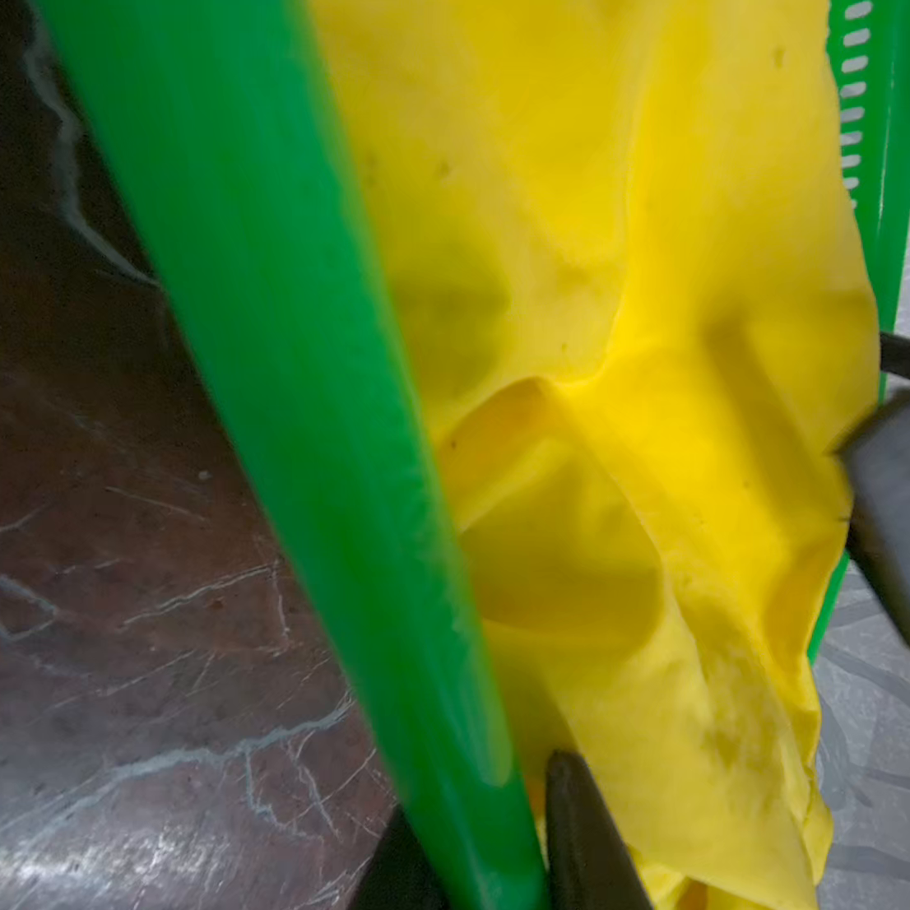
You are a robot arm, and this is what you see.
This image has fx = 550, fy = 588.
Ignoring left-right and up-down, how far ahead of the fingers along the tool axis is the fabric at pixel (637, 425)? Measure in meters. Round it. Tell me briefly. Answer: Estimated 0.08 metres.
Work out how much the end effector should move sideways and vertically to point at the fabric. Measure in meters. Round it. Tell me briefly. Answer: Just 0.04 metres right and 0.03 metres up.
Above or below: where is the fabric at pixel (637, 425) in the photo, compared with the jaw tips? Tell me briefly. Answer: In the photo, the fabric at pixel (637, 425) is above the jaw tips.
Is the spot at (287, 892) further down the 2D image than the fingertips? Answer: Yes.
